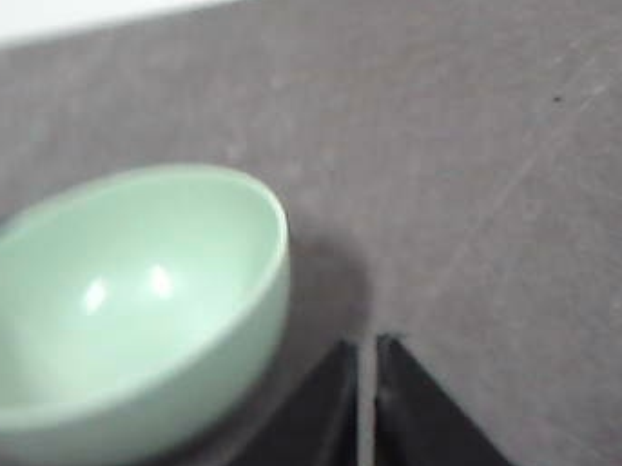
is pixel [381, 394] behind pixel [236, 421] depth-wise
No
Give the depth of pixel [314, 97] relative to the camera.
The estimated depth of pixel [314, 97] from the camera is 51.7 cm.
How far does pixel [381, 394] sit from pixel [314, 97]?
The direct distance between pixel [314, 97] and pixel [381, 394] works out to 42.2 cm.
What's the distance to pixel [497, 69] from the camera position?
From the viewpoint of this photo, pixel [497, 69] is 48.7 cm away.
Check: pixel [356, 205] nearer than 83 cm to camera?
Yes
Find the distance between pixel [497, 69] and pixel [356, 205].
The distance from pixel [497, 69] to pixel [356, 205] is 15.0 cm.
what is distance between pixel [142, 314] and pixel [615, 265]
As the crow flies, pixel [142, 314] to pixel [615, 265] is 20.5 cm.
